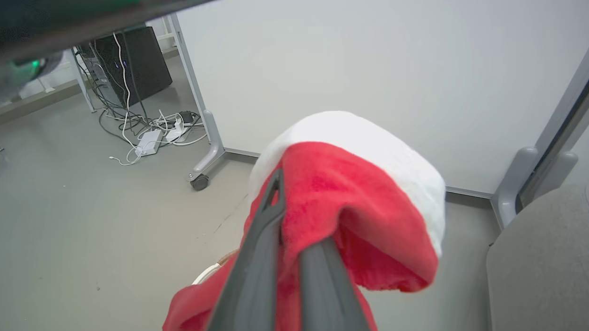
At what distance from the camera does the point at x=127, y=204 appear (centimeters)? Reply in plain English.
The point at x=127, y=204 has a depth from the camera of 85.3 cm.
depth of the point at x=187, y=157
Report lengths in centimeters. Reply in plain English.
From where the picture was taken, the point at x=187, y=157 is about 106.0 cm away.
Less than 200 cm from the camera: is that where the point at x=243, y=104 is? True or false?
true
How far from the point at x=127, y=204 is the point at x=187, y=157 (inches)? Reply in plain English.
Going straight from the point at x=187, y=157 to the point at x=127, y=204 covers 12.1 in.
